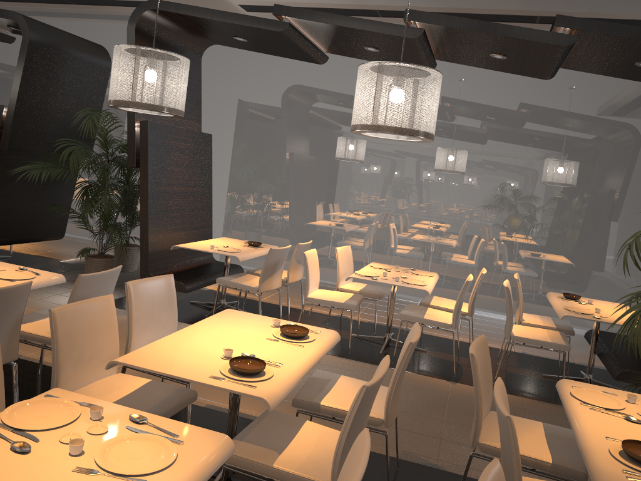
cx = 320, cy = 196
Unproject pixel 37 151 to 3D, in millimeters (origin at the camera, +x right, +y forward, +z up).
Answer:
(-3371, 6586, 543)

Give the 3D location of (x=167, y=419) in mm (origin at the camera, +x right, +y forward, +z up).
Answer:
(-540, 1952, -786)

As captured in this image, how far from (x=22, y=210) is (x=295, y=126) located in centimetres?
383

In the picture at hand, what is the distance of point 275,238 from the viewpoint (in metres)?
8.46

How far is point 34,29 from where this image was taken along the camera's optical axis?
6.14 metres

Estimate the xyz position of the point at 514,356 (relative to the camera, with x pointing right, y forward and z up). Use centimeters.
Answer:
(203, 580, -167)

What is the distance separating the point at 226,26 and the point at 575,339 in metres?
5.55

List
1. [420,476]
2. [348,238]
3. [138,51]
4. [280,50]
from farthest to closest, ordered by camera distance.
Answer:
[348,238], [280,50], [138,51], [420,476]

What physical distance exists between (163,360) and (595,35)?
13.6 ft

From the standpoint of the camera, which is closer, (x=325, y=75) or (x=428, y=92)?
(x=428, y=92)

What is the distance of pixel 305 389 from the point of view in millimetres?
3024

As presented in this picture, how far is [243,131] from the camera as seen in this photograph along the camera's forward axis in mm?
8591

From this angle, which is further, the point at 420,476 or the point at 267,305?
the point at 267,305

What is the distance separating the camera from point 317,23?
5196 millimetres

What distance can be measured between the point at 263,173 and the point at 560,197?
4.24 metres

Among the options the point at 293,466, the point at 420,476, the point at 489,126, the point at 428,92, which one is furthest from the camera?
the point at 489,126

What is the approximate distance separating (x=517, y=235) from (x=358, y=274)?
10.2ft

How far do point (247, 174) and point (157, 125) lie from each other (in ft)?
9.36

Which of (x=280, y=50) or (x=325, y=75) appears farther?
(x=325, y=75)

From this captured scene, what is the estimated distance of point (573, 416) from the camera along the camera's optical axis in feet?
8.20

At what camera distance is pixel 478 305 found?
25.0 ft

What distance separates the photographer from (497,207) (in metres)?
7.54

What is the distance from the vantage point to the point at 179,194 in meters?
6.23
